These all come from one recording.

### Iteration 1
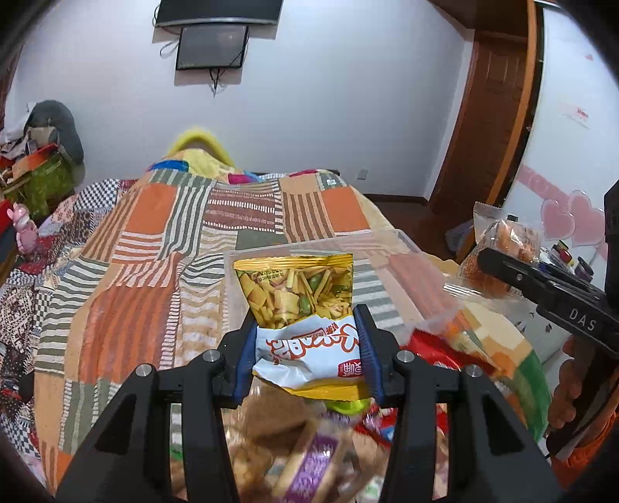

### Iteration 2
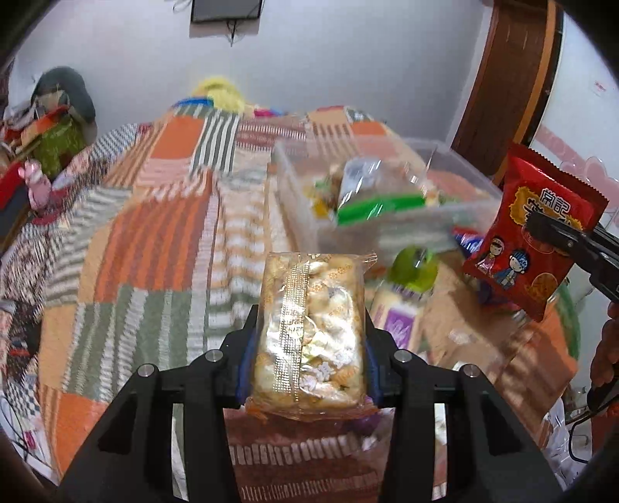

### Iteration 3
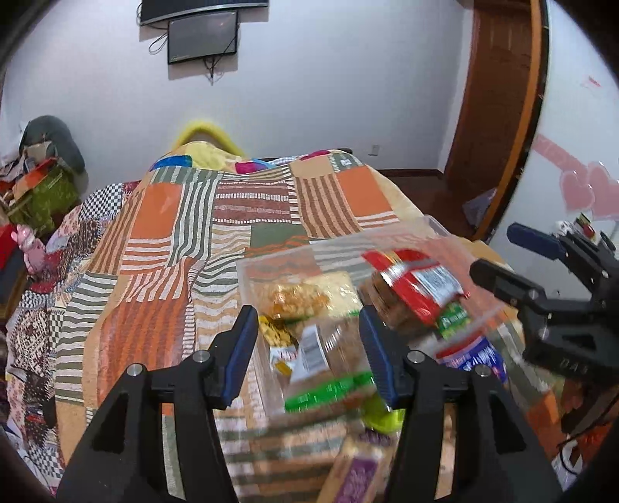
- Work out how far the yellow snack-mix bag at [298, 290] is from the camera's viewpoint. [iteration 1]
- The distance between the lens and the yellow snack-mix bag at [298, 290] is 10.1 cm.
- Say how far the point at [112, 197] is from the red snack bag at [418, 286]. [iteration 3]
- Straight-line distance, the point at [112, 197] to the red snack bag at [418, 286]: 100.0 cm.
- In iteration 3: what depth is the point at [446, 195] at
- Relative to the camera, the point at [446, 195] sits at a depth of 180.1 cm.
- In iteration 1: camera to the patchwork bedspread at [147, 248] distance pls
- The depth of the patchwork bedspread at [147, 248] is 44.8 cm.
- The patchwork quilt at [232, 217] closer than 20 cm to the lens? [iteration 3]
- nope
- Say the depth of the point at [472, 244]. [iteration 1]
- Along the camera's viewing axis, the point at [472, 244] is 113.5 cm out.
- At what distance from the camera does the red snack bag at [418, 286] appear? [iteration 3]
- Relative to the camera, the red snack bag at [418, 286] sits at a depth of 19.9 cm.
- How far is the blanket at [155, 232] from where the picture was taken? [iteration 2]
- The depth of the blanket at [155, 232] is 25.2 cm.
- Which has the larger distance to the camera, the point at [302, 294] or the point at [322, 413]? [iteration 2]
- Seen from the camera, of the point at [302, 294] and the point at [322, 413] the further one is the point at [302, 294].
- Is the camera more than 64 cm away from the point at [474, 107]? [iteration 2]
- yep
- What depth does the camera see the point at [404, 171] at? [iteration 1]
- Measured from the camera, the point at [404, 171] is 195.6 cm away.
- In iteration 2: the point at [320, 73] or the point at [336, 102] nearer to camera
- Of the point at [320, 73] and the point at [336, 102], the lower depth value goes to the point at [320, 73].
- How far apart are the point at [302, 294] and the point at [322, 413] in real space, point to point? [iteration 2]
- The estimated distance from the point at [322, 413] to the point at [302, 294] is 5.0 cm.
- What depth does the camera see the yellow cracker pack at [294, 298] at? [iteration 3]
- Measured from the camera, the yellow cracker pack at [294, 298] is 20.7 cm away.
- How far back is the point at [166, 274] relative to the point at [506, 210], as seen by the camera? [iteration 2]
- With the point at [506, 210] set to zero depth, the point at [166, 274] sits at 9.1 cm.
